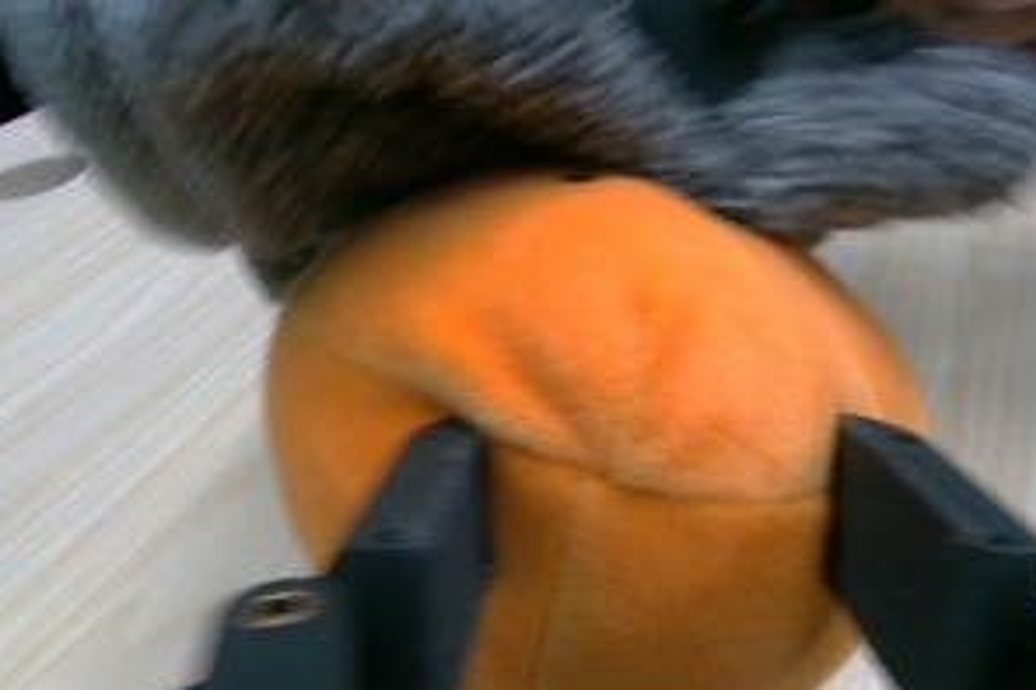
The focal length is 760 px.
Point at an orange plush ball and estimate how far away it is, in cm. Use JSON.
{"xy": [551, 306], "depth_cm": 8.9}
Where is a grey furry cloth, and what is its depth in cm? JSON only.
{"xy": [267, 113], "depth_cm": 10.9}
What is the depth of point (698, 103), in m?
0.118
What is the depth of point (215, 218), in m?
0.123
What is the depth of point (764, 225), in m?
0.123
